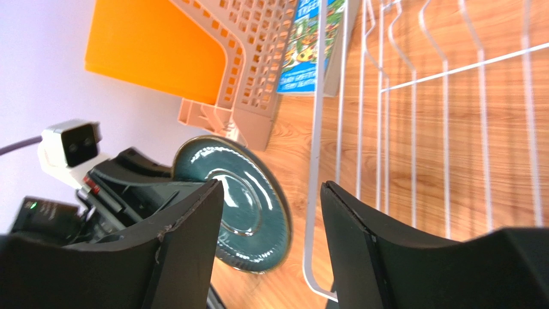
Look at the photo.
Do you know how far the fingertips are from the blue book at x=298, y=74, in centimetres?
About 35.2 cm.
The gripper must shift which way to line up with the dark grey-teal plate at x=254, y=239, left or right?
For the dark grey-teal plate at x=254, y=239, it's left.
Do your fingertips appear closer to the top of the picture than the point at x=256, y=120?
No.
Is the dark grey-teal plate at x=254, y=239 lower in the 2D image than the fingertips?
Yes.
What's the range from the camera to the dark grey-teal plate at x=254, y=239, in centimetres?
Its depth is about 25.4 cm.
